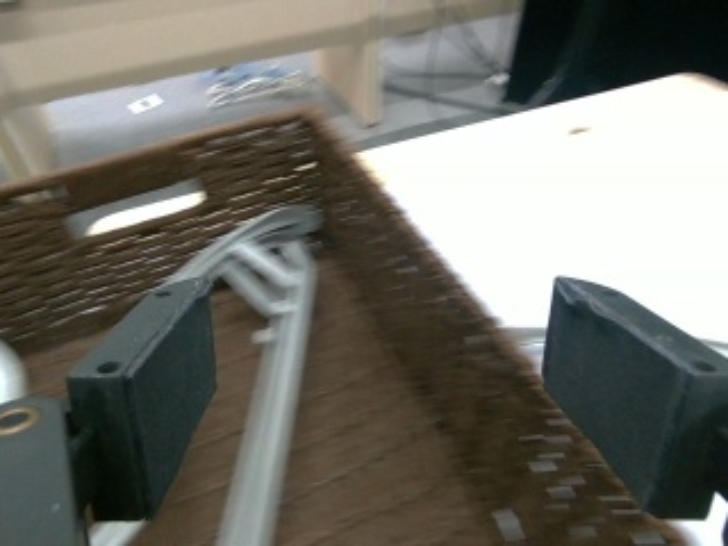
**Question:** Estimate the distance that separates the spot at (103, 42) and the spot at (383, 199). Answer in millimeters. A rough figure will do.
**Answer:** Approx. 1383 millimeters

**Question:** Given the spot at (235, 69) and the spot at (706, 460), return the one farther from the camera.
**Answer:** The spot at (235, 69)

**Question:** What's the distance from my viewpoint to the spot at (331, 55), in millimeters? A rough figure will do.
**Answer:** Approx. 1940 millimeters

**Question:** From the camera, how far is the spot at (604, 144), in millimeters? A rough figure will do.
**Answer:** Approx. 529 millimeters

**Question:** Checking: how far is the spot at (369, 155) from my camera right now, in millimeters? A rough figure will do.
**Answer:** Approx. 548 millimeters

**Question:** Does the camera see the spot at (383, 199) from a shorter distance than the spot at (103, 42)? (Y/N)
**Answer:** Y

